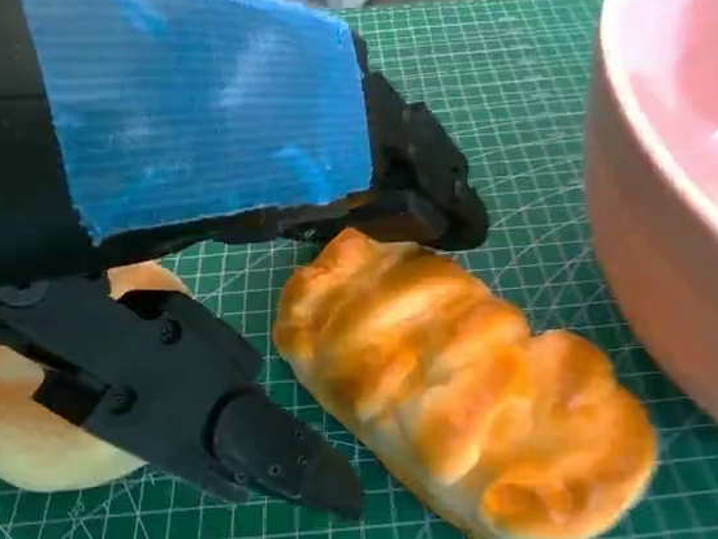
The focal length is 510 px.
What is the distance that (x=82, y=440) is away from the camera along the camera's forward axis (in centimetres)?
13.6

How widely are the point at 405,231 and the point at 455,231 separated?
0.029 meters

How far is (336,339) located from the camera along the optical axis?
0.139m

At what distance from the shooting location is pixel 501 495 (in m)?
0.120

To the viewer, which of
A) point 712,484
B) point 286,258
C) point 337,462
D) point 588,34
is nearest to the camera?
point 337,462

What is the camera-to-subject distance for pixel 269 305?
0.194m

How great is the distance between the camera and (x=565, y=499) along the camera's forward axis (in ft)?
0.385

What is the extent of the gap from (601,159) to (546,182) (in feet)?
0.333

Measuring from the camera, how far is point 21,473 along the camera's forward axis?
0.452ft

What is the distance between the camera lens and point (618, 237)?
4.90 inches

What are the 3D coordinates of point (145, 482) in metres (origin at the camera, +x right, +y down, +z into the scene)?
(-0.067, 0.067, 0.159)

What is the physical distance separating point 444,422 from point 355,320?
0.114 feet

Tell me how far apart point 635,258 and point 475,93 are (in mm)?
168

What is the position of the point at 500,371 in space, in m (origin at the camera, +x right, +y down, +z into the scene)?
(0.036, 0.026, 0.129)

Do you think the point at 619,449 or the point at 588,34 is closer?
the point at 619,449

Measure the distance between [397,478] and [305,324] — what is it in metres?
0.053

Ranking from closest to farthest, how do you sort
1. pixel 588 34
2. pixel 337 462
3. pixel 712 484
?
pixel 337 462, pixel 712 484, pixel 588 34

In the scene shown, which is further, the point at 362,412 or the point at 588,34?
the point at 588,34

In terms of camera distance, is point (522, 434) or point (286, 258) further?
point (286, 258)

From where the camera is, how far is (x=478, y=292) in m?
0.144

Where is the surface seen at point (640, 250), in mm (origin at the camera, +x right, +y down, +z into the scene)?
(64, -4, 115)

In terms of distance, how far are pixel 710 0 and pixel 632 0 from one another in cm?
5.4

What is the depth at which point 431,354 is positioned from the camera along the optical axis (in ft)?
0.434
